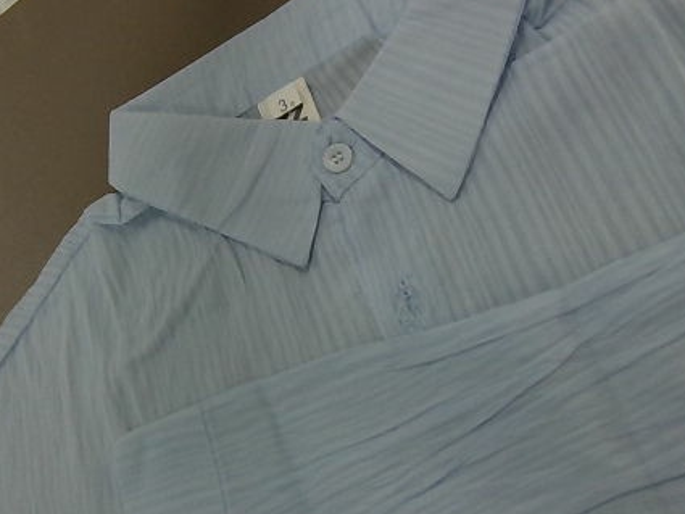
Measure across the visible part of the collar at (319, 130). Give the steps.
True size: about 17.0 cm
Edges: (183, 218), (524, 0)
Size in pixels = sqrt((524 - 183)^2 + (218 - 0)^2) = 405 px
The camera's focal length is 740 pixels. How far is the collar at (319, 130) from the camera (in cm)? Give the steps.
Depth = focal length * true size / size in pixels = 740 * 17.0 / 405 = 31.1 cm
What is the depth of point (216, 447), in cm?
30.5
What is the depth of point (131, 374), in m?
0.335
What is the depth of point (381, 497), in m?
0.266
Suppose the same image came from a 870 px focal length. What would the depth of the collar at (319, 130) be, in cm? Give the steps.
Depth = focal length * true size / size in pixels = 870 * 17.0 / 405 = 36.5 cm
